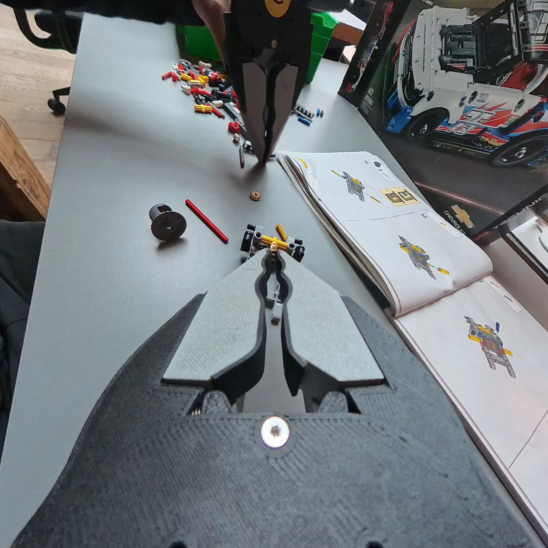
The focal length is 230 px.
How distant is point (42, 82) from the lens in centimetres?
138.8

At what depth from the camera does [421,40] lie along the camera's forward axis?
1.216 feet

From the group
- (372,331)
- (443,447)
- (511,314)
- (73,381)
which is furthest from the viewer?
(511,314)

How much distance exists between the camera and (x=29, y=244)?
0.968 ft

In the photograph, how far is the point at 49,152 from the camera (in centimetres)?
112.1

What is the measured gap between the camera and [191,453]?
46 mm

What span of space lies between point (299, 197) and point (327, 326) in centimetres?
23.8

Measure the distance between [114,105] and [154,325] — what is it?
30.5cm

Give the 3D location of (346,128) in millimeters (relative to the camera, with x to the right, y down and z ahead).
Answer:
(140, -279, 442)

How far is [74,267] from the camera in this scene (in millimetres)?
173

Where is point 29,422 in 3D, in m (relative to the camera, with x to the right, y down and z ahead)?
(-0.132, 0.080, 0.124)

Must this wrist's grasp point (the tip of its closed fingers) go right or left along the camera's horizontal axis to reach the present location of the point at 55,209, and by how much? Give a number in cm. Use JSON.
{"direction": "left", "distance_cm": 18.4}

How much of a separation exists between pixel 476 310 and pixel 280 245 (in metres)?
0.235

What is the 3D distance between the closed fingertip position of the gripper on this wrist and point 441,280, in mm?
213

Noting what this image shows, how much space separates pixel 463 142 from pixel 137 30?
599mm

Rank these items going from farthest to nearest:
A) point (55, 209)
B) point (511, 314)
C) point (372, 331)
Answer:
point (511, 314) → point (55, 209) → point (372, 331)

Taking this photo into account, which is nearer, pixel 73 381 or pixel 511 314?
pixel 73 381

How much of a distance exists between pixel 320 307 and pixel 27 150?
165.0 cm

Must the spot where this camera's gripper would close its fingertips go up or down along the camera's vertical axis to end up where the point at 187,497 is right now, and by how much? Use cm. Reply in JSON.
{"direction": "down", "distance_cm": 5.4}

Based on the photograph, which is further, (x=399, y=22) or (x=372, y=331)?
(x=399, y=22)

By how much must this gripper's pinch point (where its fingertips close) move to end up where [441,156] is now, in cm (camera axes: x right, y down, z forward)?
(25.7, -16.5, 19.9)

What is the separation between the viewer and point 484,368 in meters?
0.217

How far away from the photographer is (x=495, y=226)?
0.302 meters

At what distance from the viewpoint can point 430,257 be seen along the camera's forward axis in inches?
10.90

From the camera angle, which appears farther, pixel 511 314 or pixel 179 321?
pixel 511 314

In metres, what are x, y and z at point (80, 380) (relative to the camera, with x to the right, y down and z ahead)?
(-0.116, 0.064, 0.139)

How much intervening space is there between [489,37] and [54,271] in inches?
21.29
